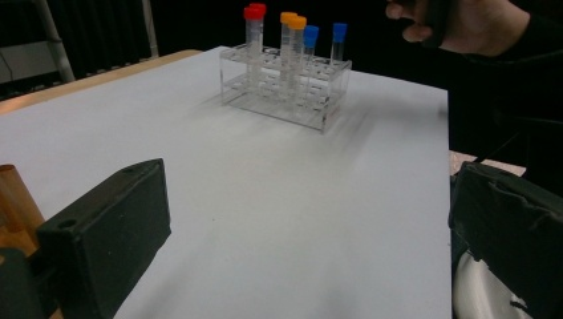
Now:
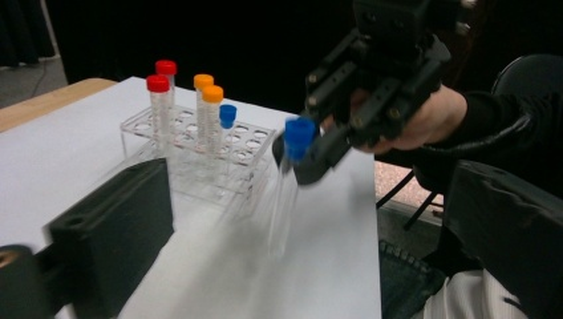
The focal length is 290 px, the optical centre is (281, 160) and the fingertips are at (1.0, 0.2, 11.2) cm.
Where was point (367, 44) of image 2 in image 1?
out of view
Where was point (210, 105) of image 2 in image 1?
[294, 31]
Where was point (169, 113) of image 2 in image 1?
[260, 40]
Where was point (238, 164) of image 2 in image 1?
[318, 81]
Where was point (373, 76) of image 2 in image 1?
out of view
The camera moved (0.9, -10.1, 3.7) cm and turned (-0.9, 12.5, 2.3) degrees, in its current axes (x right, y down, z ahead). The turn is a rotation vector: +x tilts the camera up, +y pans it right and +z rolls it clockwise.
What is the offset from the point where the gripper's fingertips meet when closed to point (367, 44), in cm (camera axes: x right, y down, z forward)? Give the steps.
Match in image 1: out of view, so can't triangulate
Estimated depth ≈ 20.7 cm
Right of the camera = (x - centre x) * depth / focal length = (367 - 281) * 20.7 / 290 = 6.1 cm
Down from the camera = (y - centre y) * depth / focal length = (44 - 160) * 20.7 / 290 = -8.3 cm
From the fingertips = (right, down, depth) - fingertips = (6.1, -8.3, 20.7) - (1.0, 0.2, 11.2) = (5.1, -8.5, 9.5) cm
Between the fingers? no
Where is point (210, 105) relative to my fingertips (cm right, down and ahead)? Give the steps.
Match in image 1: (294, 31)
Lens distortion: small
With the camera's turn undone = (294, 31) rotated by (0.9, -12.5, -2.3) degrees = (225, 24)
Parallax in y = 24 - 105 = -81 px
Pixels from centre = 24 - 160 = -136 px
Depth = (focal length * move down - pixels from centre * move ahead) / parallax = (290 * (-10.1) - (-136) * 3.7) / (-81) = (-2929 - (-503.2)) / (-81) = -2425.8 / (-81) = 29.9 cm
Right of the camera = (x - centre x) * depth / focal length = (210 - 281) * 29.9 / 290 = -7.3 cm
Down from the camera = (y - centre y) * depth / focal length = (105 - 160) * 29.9 / 290 = -5.7 cm
From the fingertips = (right, down, depth) - fingertips = (-7.3, -5.7, 29.9) - (1.0, 0.2, 11.2) = (-8.3, -5.9, 18.7) cm
Between the fingers? no
